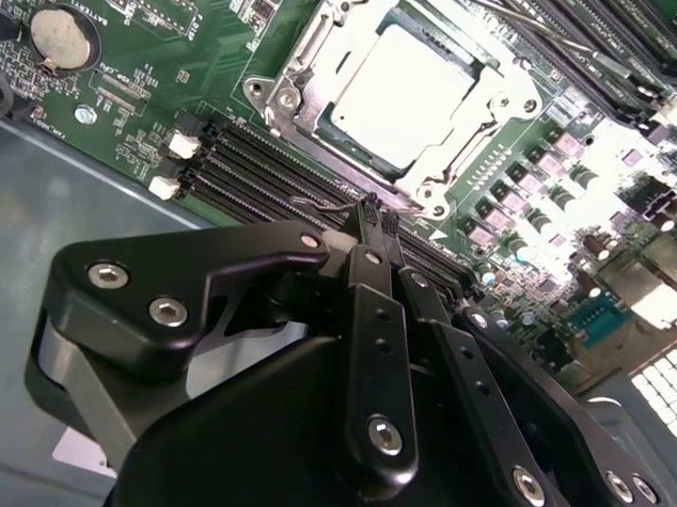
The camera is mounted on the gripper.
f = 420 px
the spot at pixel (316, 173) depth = 18.2 centimeters
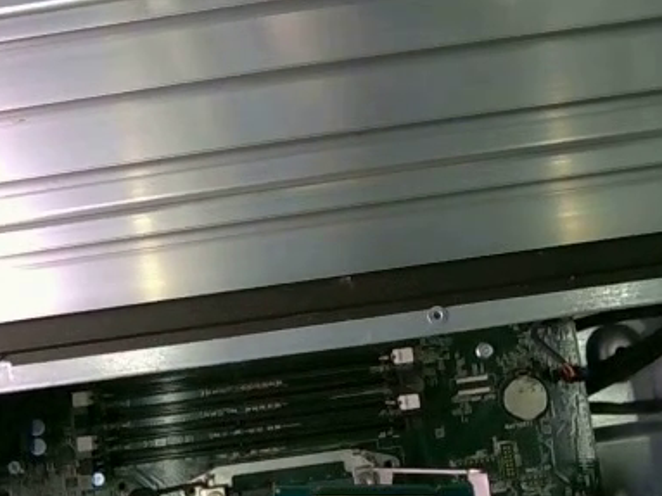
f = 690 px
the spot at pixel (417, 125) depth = 37.2 centimeters
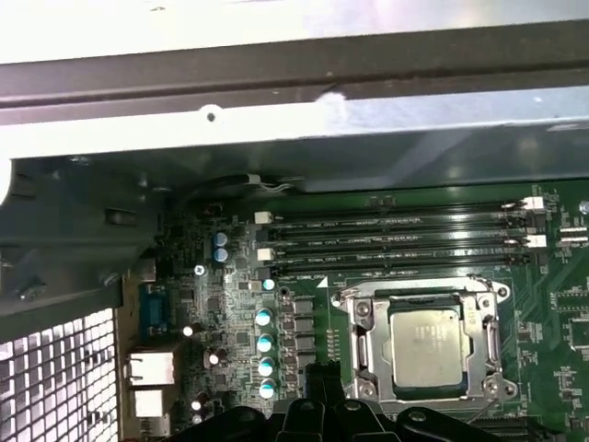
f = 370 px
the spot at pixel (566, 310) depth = 20.8 centimeters
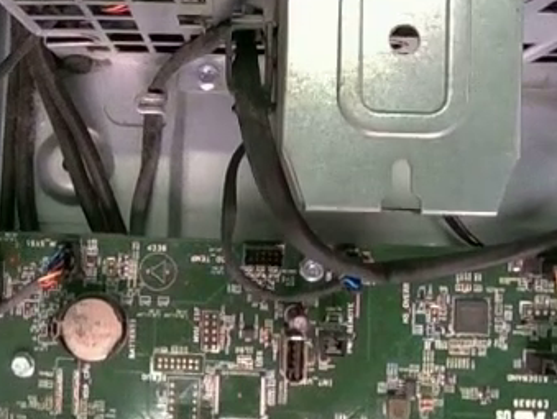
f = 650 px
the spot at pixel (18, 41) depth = 19.8 centimeters
